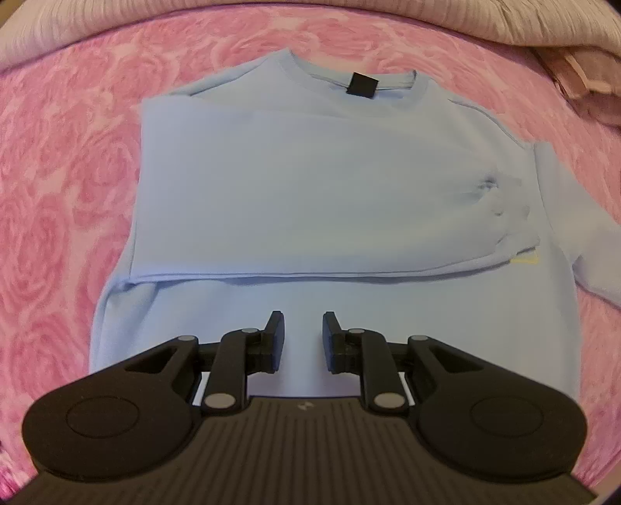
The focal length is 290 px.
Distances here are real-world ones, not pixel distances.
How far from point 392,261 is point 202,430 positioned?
19.1 cm

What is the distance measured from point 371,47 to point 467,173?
0.769ft

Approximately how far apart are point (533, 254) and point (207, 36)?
0.500 m

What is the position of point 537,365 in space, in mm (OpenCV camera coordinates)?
(224, 112, 191)

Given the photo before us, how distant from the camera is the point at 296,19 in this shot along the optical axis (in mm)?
339

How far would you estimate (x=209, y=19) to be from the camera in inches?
13.02

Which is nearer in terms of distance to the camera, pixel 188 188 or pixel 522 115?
pixel 188 188

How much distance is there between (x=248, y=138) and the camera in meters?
0.256

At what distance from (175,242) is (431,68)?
1.313 ft

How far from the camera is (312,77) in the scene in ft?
0.960

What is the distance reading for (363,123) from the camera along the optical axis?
0.272m

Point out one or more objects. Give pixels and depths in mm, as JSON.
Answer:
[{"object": "small black tag", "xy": [362, 84], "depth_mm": 290}, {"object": "pink blanket", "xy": [66, 187], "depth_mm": 223}]

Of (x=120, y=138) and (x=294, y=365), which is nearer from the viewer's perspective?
(x=294, y=365)

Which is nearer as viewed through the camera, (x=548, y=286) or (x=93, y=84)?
(x=548, y=286)

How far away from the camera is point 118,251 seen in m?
0.208

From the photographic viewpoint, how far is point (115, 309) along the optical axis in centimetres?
18.5

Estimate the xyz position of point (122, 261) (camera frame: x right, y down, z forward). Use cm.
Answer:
(-14.8, 1.0, 20.0)

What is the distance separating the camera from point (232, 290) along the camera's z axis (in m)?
0.202
